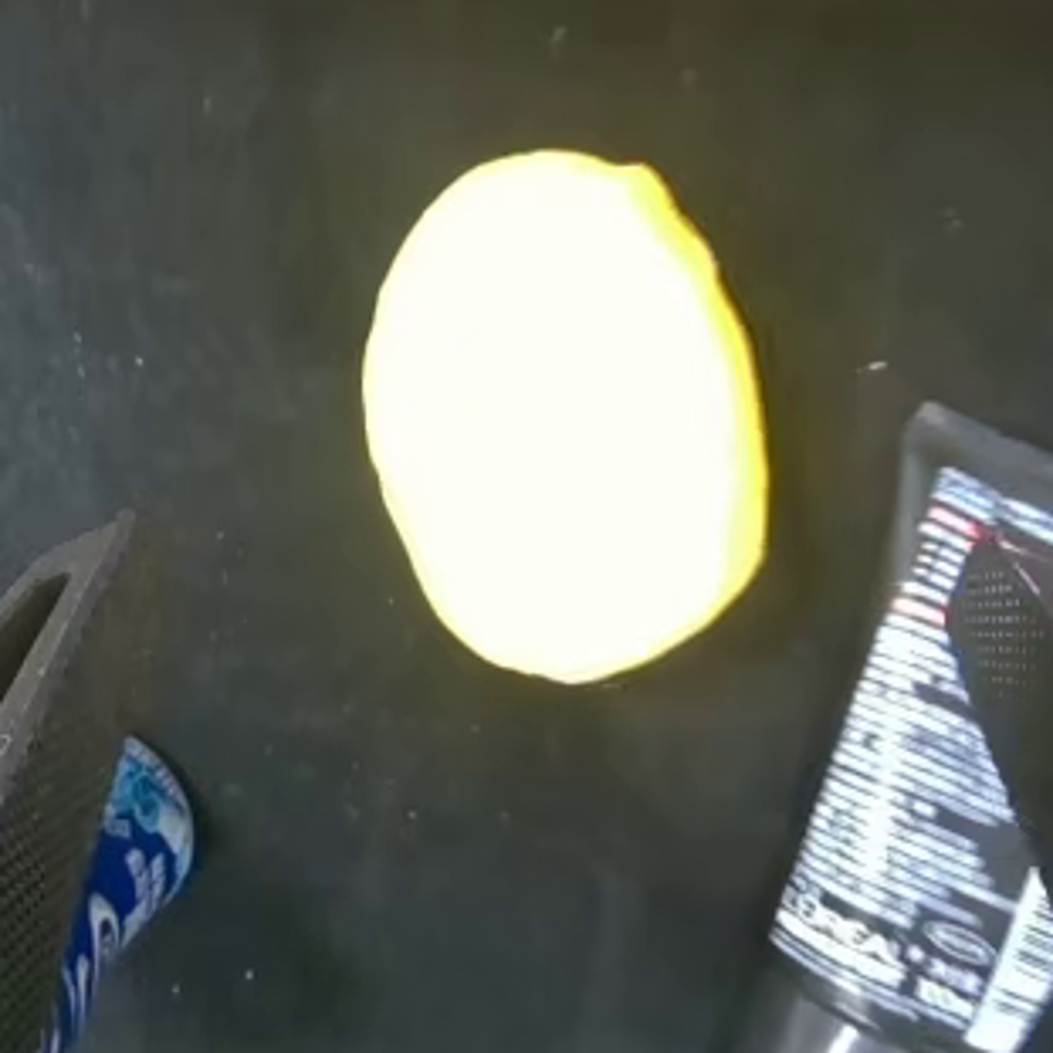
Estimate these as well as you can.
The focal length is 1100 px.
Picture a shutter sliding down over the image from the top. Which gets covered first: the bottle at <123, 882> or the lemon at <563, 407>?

the lemon

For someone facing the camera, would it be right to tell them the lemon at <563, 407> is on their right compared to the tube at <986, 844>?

yes

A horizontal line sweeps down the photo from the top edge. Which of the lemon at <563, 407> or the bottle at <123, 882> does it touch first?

the lemon

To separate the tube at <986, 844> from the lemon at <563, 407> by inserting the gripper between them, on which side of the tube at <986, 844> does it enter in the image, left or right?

left

